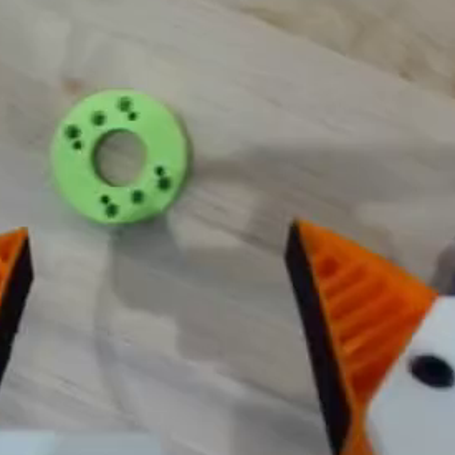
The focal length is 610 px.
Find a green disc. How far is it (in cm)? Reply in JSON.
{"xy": [118, 110], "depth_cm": 39.0}
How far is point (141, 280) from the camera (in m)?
0.41
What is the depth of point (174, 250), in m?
0.41
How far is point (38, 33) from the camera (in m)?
0.41
